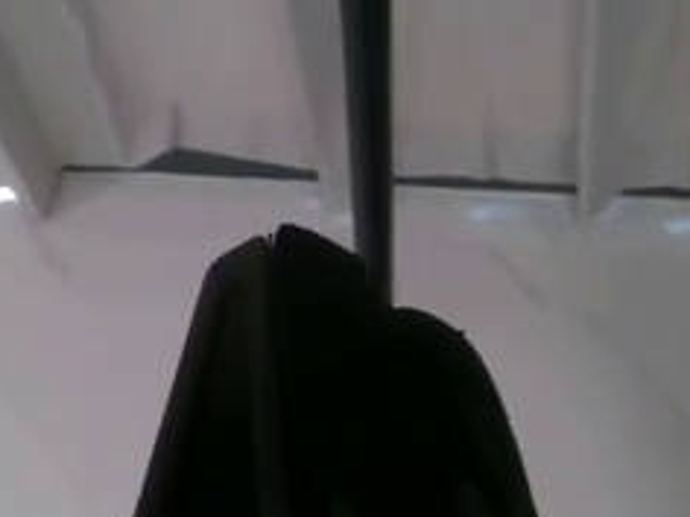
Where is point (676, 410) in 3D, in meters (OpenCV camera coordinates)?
(0.428, 0.202, 1.323)

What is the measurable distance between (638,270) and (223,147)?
0.669 metres

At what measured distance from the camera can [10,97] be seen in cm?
147.0

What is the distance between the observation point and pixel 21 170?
151.9 centimetres

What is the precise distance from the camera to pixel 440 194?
5.093 ft

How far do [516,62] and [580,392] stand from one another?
0.462 meters

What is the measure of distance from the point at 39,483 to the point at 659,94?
1026 mm

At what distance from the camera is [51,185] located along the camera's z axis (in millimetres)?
1600

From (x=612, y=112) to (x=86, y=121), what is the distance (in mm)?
811

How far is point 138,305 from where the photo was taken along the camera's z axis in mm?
1466

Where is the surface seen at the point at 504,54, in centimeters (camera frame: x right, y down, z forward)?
(21.2, -28.0, 137.0)

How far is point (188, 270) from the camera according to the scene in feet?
4.835

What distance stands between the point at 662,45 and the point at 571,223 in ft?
0.972

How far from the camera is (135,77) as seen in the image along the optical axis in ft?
4.882

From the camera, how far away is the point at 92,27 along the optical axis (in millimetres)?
1409

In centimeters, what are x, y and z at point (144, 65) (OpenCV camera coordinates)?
(-31.5, -30.1, 147.1)

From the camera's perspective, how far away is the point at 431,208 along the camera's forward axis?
1.541 meters

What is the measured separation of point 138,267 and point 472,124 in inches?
22.11
